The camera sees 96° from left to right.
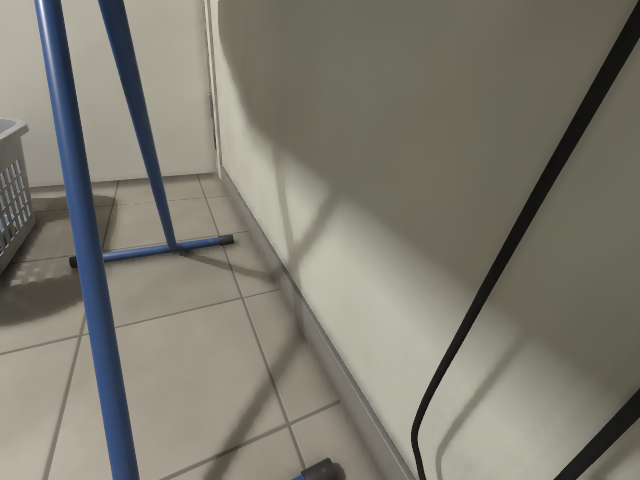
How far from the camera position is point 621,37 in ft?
0.334

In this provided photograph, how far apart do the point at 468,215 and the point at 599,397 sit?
0.436 ft

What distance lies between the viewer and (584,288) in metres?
0.167

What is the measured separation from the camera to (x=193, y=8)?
3.313 ft

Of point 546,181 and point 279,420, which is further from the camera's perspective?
point 279,420

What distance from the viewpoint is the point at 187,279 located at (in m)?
0.704

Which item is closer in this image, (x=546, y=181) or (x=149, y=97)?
(x=546, y=181)

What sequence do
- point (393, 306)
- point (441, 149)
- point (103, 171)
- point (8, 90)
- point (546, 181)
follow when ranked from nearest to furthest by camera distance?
1. point (546, 181)
2. point (441, 149)
3. point (393, 306)
4. point (8, 90)
5. point (103, 171)

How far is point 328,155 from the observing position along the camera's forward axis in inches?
16.16

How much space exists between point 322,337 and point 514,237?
41.0 cm

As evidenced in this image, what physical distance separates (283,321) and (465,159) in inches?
19.65

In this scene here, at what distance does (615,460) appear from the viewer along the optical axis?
166 mm

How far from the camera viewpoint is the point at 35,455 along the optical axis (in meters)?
0.380

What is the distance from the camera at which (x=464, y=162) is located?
0.222 metres

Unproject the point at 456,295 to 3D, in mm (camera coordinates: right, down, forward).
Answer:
(117, 47, 248)

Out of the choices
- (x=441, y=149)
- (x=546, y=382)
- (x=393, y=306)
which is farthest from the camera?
(x=393, y=306)

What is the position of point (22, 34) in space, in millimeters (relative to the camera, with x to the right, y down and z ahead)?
(-860, -594, 838)

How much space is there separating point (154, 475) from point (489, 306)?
453 millimetres

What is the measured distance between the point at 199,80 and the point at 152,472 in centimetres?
120.7

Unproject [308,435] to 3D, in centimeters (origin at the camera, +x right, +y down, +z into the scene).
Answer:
(-1.7, 29.1, 43.2)

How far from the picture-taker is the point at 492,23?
189 mm

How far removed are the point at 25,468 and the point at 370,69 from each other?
0.637 metres

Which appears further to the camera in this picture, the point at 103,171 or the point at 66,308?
the point at 103,171
